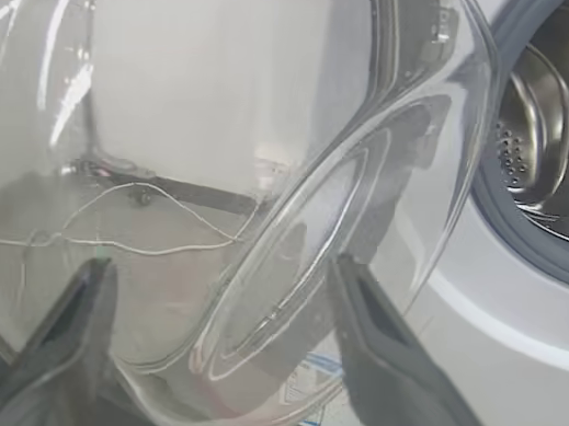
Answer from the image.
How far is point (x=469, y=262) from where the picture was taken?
561 millimetres
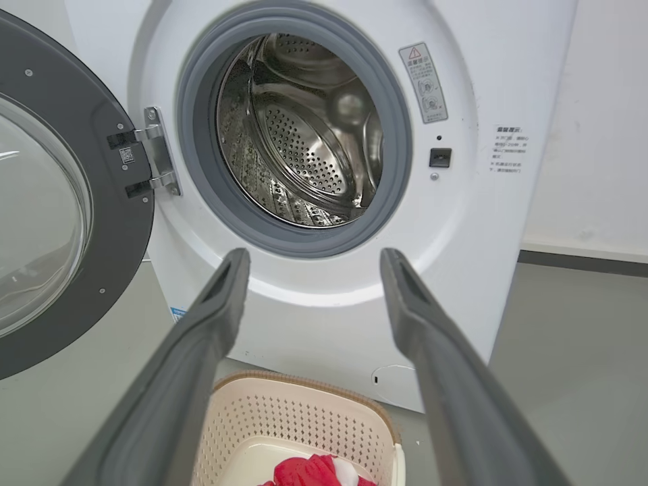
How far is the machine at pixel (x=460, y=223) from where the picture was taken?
403 millimetres
